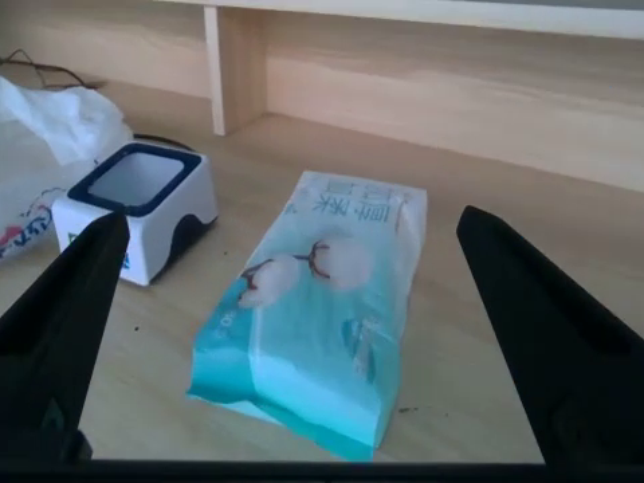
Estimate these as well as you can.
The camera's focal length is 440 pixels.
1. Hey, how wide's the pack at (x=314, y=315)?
10.5 cm
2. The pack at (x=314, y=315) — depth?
24.5 cm
